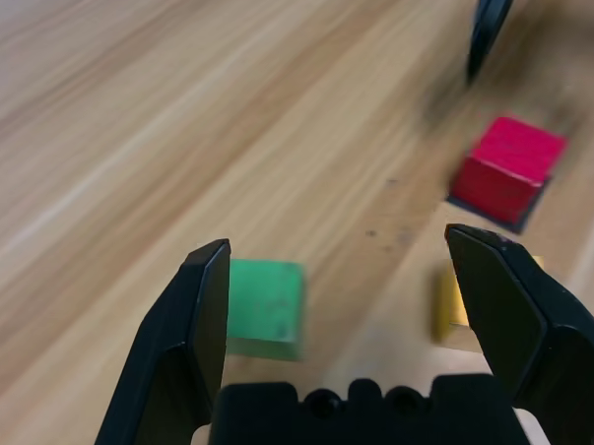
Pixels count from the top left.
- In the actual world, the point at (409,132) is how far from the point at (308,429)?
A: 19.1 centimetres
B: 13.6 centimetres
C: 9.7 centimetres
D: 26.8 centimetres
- D
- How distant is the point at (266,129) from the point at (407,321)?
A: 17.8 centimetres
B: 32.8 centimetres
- A
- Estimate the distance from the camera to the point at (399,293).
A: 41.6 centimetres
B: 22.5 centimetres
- B
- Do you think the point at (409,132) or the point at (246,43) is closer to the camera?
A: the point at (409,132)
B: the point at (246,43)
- A
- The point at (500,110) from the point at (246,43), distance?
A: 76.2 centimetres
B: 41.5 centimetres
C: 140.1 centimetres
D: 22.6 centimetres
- D
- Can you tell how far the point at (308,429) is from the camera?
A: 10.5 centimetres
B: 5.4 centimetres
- B
